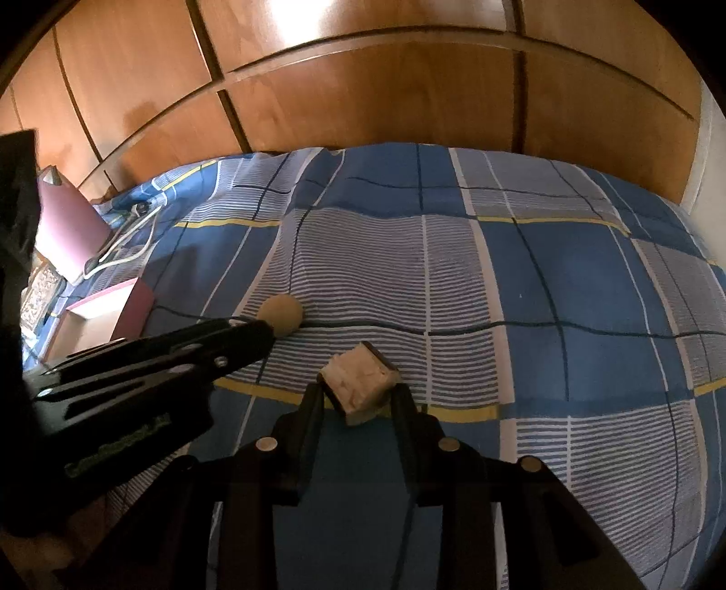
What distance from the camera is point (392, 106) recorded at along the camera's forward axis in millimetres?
273

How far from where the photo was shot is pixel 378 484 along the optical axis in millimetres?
108

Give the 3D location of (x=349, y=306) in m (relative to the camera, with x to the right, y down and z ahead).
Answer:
(-0.005, -0.006, 0.167)

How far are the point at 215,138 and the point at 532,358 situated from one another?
1.561 ft

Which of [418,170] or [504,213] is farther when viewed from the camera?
[418,170]

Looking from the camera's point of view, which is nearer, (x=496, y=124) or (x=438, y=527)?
(x=438, y=527)

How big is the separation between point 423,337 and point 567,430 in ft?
0.31

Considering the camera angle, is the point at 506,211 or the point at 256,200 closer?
the point at 506,211

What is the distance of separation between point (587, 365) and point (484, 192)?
0.18m

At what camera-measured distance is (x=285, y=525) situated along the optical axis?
0.327 ft

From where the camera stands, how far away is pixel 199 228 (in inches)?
10.18

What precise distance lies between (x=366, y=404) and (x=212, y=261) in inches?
8.03

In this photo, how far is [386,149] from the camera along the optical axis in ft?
0.94

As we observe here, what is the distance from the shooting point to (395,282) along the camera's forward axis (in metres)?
0.17

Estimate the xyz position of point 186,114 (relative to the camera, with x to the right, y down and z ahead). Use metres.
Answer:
(-0.266, -0.315, 0.287)

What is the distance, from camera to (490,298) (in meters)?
0.15

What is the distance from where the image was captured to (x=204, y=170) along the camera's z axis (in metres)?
0.34

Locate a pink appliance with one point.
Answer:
(68, 227)
